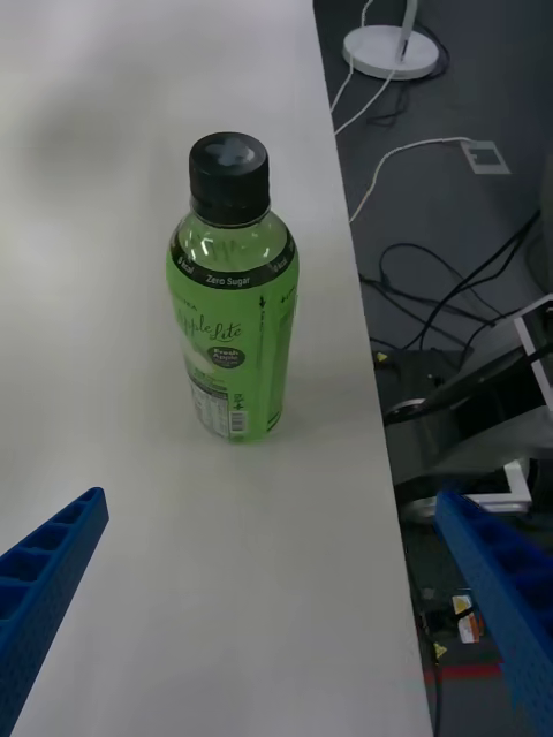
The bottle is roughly 5.9 centimetres across.
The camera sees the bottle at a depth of 19.1 centimetres.
